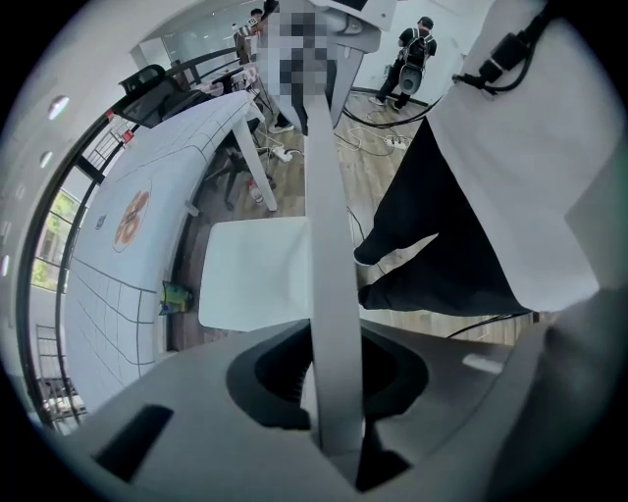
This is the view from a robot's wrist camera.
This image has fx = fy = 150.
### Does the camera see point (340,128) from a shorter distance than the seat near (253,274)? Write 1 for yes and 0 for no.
0

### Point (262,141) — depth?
134.9 centimetres

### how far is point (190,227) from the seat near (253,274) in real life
107.5 centimetres

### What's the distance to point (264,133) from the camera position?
140.2 centimetres

